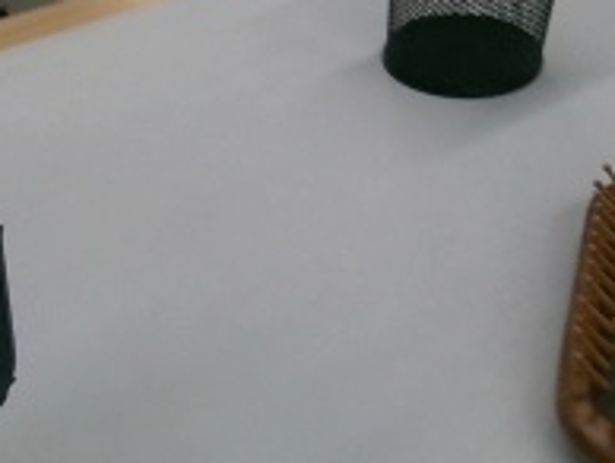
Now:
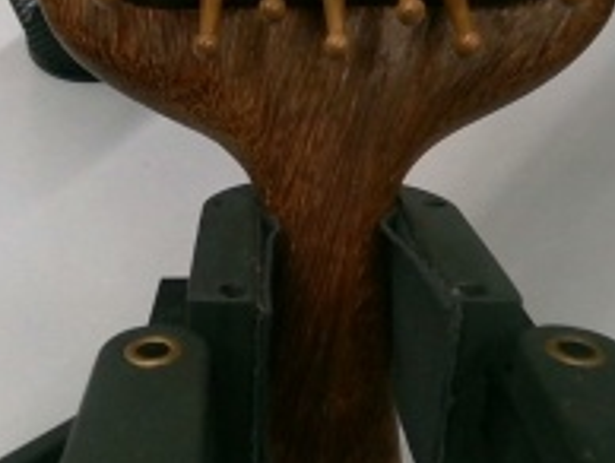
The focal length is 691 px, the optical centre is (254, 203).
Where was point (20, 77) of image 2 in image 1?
[373, 84]
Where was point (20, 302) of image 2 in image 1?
[404, 232]
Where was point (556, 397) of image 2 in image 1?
on the gripper
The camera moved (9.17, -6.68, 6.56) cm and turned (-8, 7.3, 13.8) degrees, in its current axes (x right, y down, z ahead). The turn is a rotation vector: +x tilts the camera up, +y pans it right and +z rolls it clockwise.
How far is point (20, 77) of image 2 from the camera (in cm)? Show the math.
Same point in image 1: (373, 84)
Lens distortion: small
Without the rotation = (373, 84) rotated by (8, -7.3, -13.8) degrees = (243, -31)
Shift in x = 243 - 20 = 223 px
Pixels from centre = 243 - 254 = -11 px
Depth = (focal length × move right - pixels from centre × move ahead) / shift = (691 × 9.17 - (-11) × 6.56) / 223 = (6336.47 - (-72.16)) / 223 = 6408.63 / 223 = 28.7 cm
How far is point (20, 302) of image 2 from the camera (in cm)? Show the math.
Same point in image 1: (404, 232)
Lens distortion: small
Without the rotation = (404, 232) rotated by (8, -7.3, -13.8) degrees = (306, 111)
Shift in x = 306 - 20 = 286 px
Pixels from centre = 306 - 254 = 52 px
Depth = (focal length × move right - pixels from centre × move ahead) / shift = (691 × 9.17 - 52 × 6.56) / 286 = (6336.47 - 341.12) / 286 = 5995.35 / 286 = 21.0 cm
